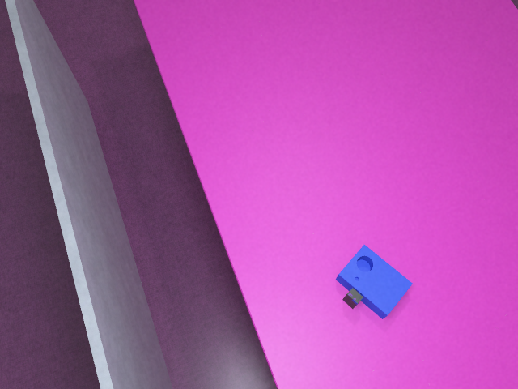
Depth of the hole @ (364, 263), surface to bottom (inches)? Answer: 1.1
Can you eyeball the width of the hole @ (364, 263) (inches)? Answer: 1.3
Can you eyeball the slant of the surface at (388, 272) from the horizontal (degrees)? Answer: 0
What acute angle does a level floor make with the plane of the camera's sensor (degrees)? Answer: 23
